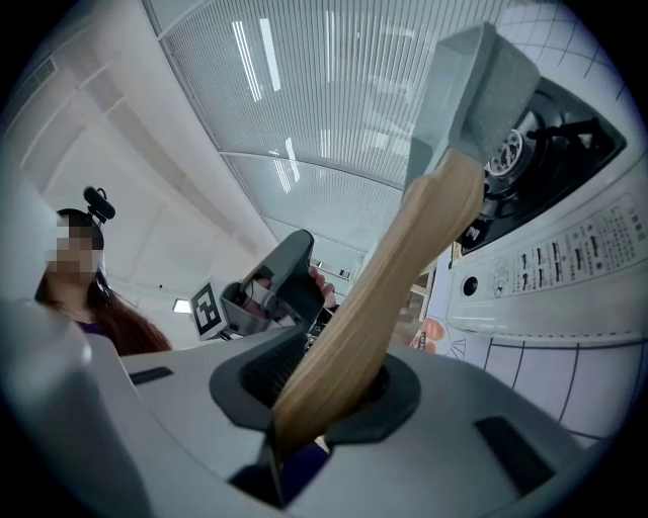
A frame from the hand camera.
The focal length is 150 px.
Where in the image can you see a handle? (x=386, y=273)
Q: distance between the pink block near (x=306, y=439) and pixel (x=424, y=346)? I can't answer that: there isn't a pink block in the photo.
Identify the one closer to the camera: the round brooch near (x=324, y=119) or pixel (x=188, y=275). I can't spot any round brooch.
